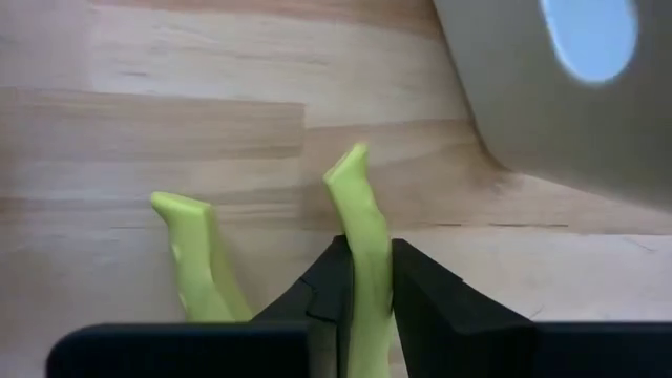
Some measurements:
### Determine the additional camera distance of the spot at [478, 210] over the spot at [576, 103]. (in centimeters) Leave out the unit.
5.8

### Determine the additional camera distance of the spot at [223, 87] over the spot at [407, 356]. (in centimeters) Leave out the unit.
3.0

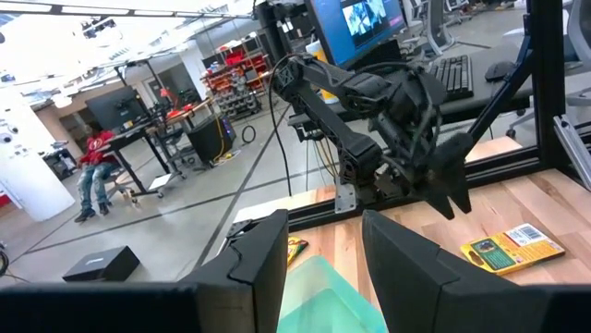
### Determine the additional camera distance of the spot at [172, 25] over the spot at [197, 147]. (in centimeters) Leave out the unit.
74.1

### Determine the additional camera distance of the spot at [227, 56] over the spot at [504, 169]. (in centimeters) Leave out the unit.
475.3

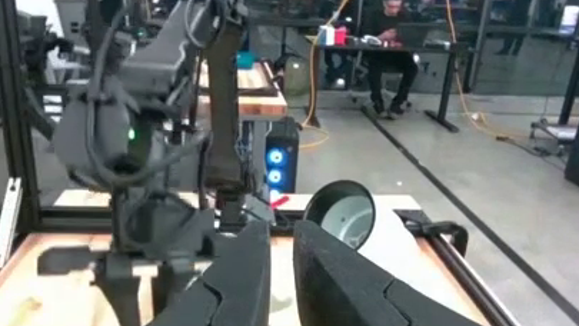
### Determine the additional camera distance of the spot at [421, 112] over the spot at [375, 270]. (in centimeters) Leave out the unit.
461.0

